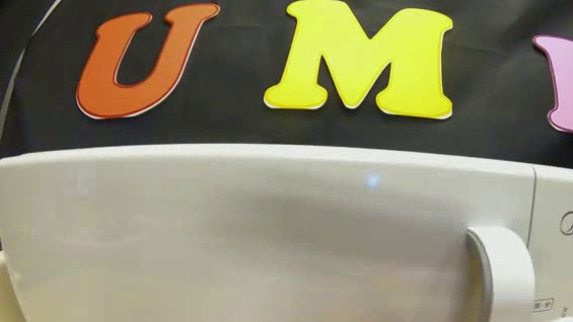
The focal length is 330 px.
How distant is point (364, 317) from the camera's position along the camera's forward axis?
4.66 inches

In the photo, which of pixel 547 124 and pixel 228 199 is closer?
pixel 228 199

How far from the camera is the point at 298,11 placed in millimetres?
572

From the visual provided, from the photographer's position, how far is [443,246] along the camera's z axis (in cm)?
11.4

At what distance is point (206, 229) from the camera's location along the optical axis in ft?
0.432

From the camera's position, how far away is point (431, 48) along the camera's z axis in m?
0.532

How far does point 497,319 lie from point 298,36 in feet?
1.903

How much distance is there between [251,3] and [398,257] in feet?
2.061

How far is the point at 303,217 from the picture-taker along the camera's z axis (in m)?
0.125

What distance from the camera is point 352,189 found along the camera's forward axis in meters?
0.122

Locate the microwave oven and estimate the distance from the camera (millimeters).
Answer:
(278,279), 125 millimeters

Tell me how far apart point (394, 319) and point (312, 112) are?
1.484 ft

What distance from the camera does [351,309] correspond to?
0.393 feet

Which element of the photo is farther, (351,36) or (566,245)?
(351,36)

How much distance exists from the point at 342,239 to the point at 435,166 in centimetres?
5.0

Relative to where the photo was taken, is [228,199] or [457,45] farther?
[457,45]

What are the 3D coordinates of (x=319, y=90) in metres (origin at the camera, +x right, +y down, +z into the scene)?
(0.049, -0.135, 0.541)

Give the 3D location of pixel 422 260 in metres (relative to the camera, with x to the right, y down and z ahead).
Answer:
(0.053, 0.046, 0.116)
